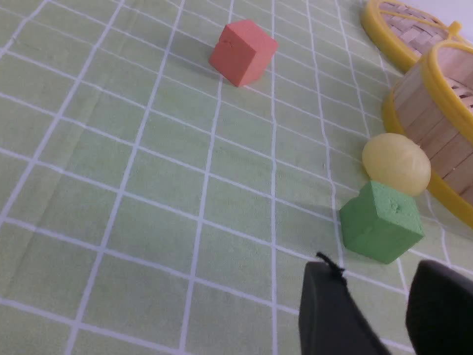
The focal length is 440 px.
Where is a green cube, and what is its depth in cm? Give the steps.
Position in the image: (381, 221)
Edges: (366, 257), (396, 190)
Size in the image = sqrt((396 - 366)^2 + (257 - 190)^2) = 73 px
Real size ≈ 4.7 cm
Distance = focal length * real size / size in the image = 440 * 4.7 / 73 = 28.3 cm
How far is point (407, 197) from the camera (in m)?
0.289
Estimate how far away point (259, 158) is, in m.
0.308
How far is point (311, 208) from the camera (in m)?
0.296
